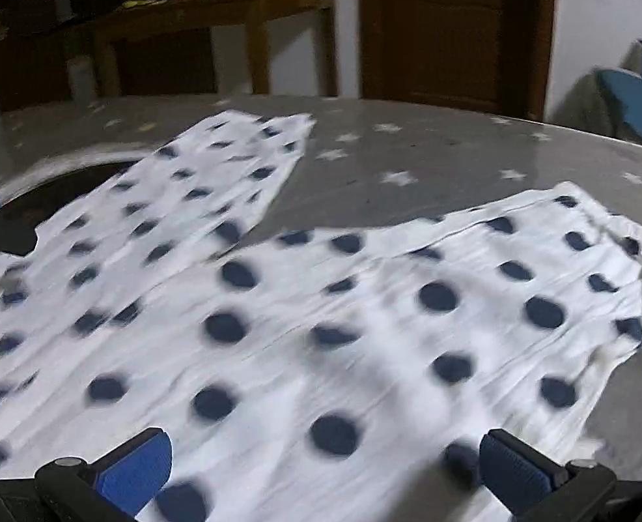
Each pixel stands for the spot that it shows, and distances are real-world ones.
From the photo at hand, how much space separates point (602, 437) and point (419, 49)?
2.373 meters

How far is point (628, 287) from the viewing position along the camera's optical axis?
0.247 meters

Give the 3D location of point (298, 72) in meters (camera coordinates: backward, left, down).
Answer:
(-2.322, 0.113, -0.961)

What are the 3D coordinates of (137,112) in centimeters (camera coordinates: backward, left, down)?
(-61.1, 24.9, -20.9)

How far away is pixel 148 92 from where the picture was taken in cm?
272.6

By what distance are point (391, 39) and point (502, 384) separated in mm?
2348

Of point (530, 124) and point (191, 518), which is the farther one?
point (530, 124)

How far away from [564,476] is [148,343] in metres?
0.190

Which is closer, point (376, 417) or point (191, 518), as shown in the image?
point (191, 518)

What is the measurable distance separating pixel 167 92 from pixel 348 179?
2.666 meters

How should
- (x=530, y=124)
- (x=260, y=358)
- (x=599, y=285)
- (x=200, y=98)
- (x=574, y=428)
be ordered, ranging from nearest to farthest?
1. (x=574, y=428)
2. (x=260, y=358)
3. (x=599, y=285)
4. (x=530, y=124)
5. (x=200, y=98)

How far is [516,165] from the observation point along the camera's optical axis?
0.401 metres

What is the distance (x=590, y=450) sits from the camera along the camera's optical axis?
0.540 ft

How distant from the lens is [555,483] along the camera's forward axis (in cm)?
8.3

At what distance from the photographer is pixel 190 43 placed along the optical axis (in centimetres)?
244.4

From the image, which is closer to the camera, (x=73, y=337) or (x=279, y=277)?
(x=73, y=337)

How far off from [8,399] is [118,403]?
0.061 meters

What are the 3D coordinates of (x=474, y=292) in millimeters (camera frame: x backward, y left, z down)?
(-245, -81, 16)

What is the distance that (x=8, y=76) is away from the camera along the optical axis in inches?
122.37

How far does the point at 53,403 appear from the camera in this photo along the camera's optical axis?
18.8cm

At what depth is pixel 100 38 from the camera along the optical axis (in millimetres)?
1669

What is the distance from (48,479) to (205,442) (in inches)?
4.32

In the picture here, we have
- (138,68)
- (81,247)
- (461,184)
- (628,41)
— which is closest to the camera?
(81,247)
